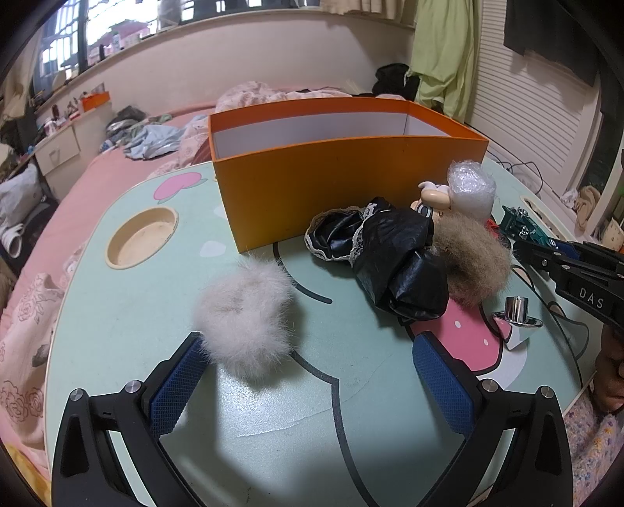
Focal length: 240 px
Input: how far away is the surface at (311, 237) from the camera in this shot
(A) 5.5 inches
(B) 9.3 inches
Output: A
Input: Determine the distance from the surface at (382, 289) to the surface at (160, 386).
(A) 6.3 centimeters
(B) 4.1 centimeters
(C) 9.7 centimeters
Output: C
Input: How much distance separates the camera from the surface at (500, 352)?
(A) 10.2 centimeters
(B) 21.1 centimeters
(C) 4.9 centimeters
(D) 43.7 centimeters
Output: A
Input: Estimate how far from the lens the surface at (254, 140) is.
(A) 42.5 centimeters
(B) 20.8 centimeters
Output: B
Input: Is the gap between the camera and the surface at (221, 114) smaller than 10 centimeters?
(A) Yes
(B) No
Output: B
